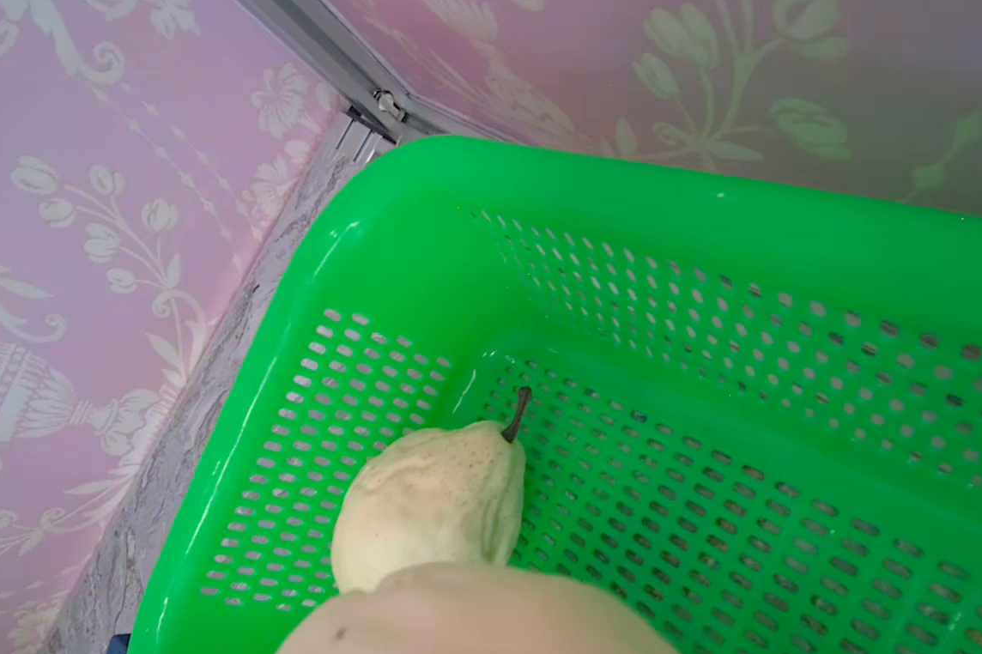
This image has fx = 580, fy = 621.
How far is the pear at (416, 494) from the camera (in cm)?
21.9
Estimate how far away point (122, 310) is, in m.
0.44
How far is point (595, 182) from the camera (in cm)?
15.7
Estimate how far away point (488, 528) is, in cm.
20.7
